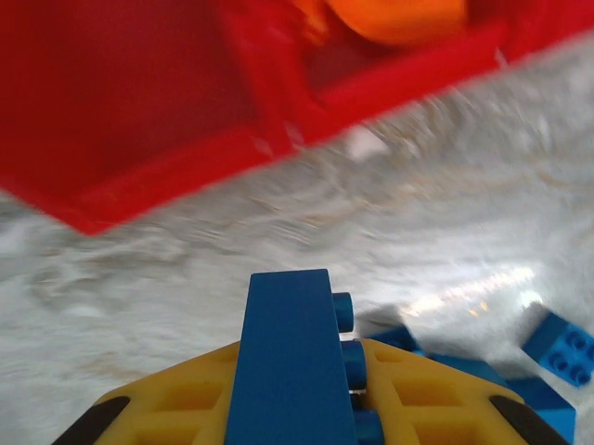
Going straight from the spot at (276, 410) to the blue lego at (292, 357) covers 12 mm.
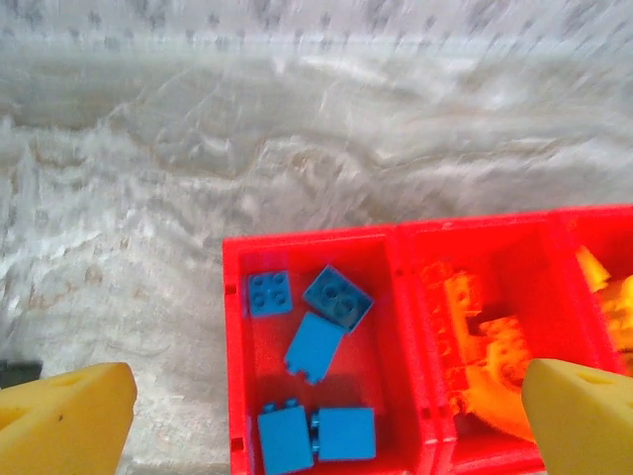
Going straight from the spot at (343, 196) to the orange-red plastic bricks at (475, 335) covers 165 mm.
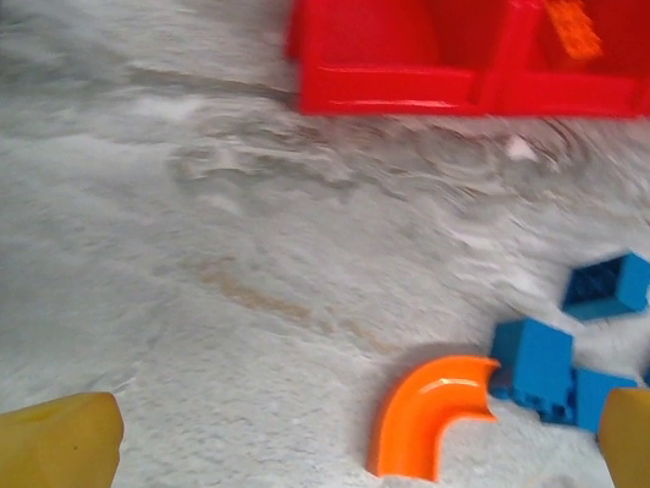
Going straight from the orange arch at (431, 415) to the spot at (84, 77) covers 263 mm.
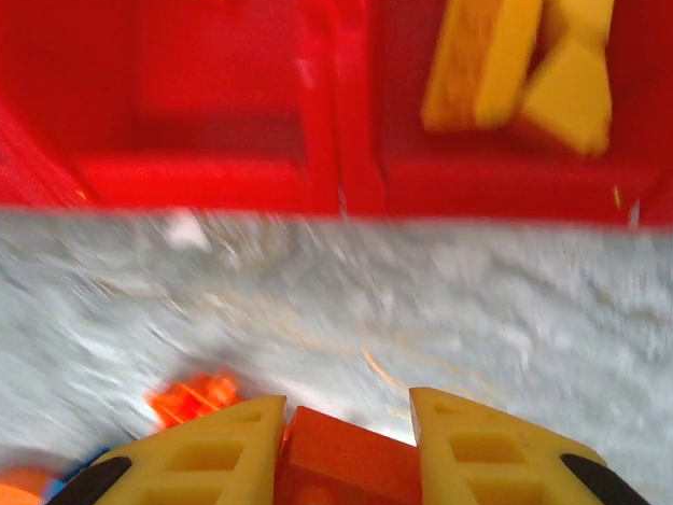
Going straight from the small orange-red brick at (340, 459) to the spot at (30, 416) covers 230 mm.
